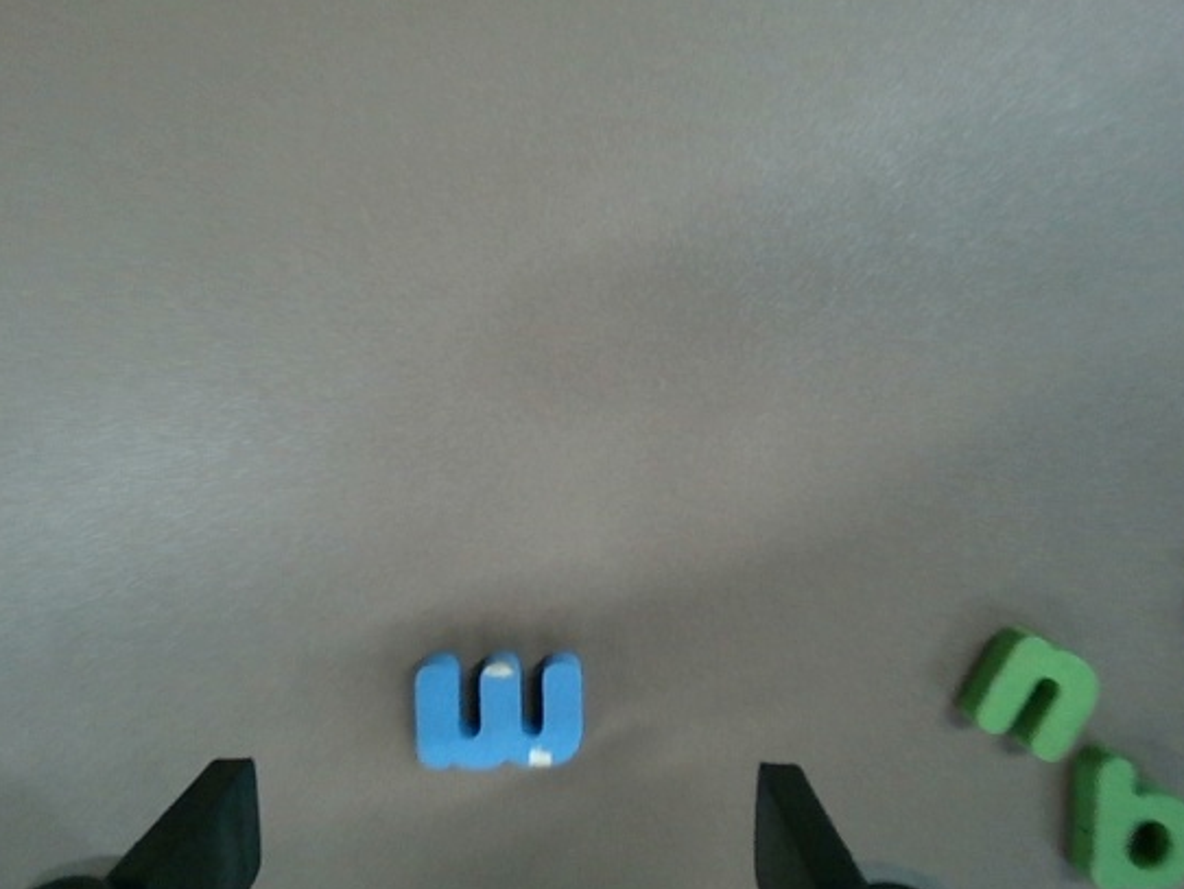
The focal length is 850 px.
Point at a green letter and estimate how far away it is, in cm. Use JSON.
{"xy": [1029, 689], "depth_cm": 18.5}
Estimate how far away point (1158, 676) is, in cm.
19.3
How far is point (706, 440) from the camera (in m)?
0.185
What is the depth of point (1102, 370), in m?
0.184
